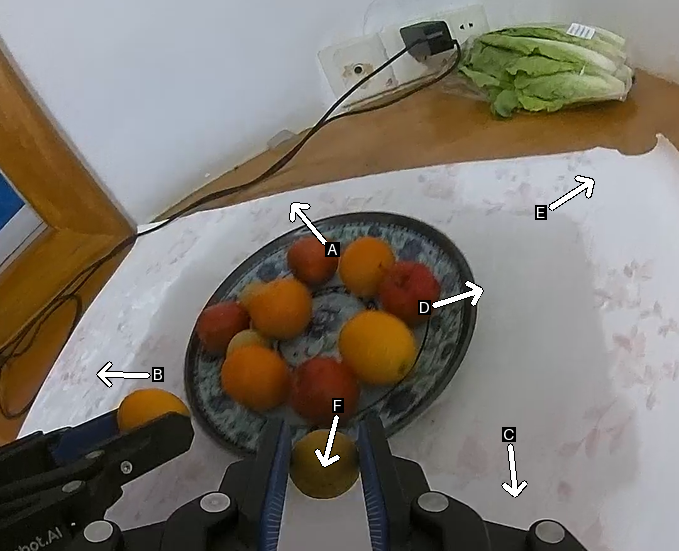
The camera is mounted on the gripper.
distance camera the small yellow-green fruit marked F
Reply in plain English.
From the look of it, the small yellow-green fruit marked F is 105 millimeters from the camera.
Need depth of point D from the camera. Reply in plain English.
The distance from the camera to point D comes out to 208 millimeters.
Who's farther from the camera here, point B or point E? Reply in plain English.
Of point B and point E, the camera is farther from point B.
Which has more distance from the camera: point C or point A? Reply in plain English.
Of point A and point C, the camera is farther from point A.
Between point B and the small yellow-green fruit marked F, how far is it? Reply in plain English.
The direct distance between the small yellow-green fruit marked F and point B works out to 274 millimeters.
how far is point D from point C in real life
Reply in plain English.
The straight-line distance between point C and point D is 113 millimeters.
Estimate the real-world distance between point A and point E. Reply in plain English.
Measured point to point, point A and point E are 256 millimeters apart.
